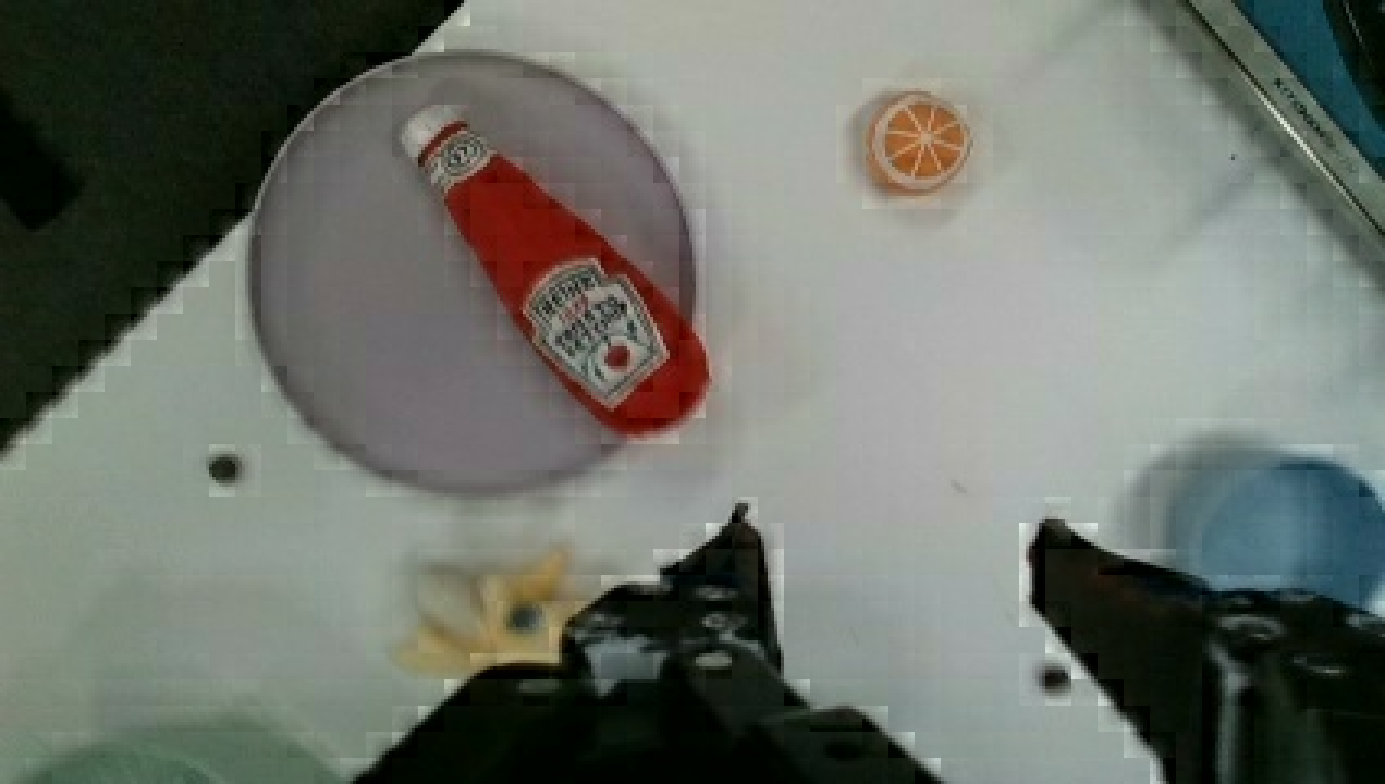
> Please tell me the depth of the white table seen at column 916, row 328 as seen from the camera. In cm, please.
Approximately 55.3 centimetres.
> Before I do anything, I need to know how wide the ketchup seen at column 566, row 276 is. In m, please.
Approximately 0.057 metres.
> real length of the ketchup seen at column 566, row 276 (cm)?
Approximately 20.5 centimetres.
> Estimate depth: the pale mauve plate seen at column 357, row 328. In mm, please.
Approximately 533 millimetres.
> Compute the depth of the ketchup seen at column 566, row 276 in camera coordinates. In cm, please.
Approximately 49.3 centimetres.
